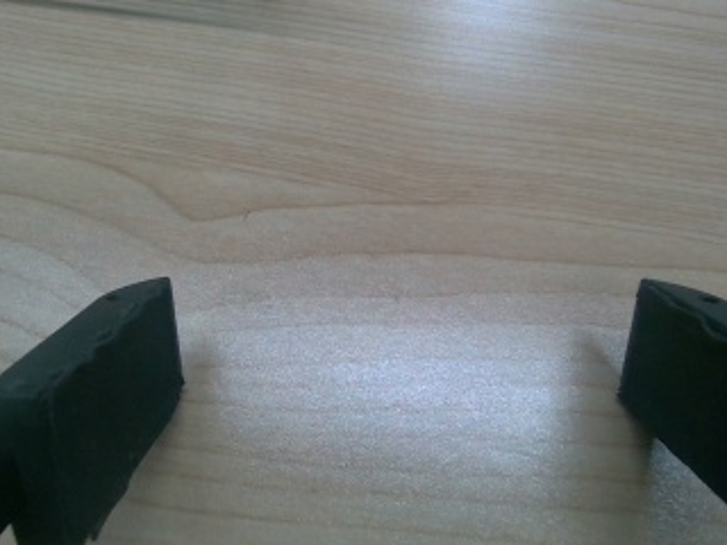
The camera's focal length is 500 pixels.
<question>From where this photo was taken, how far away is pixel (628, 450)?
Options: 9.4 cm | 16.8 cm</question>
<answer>9.4 cm</answer>
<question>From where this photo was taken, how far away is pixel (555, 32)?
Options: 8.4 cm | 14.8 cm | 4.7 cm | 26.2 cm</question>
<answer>14.8 cm</answer>
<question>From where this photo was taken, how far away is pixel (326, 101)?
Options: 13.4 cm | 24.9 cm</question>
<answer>13.4 cm</answer>
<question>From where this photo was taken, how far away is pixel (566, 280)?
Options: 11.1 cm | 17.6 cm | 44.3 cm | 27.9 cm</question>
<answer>11.1 cm</answer>
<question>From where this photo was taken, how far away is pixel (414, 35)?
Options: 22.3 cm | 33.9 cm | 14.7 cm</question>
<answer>14.7 cm</answer>
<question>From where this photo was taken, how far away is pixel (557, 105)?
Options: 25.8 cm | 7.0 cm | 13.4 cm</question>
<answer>13.4 cm</answer>
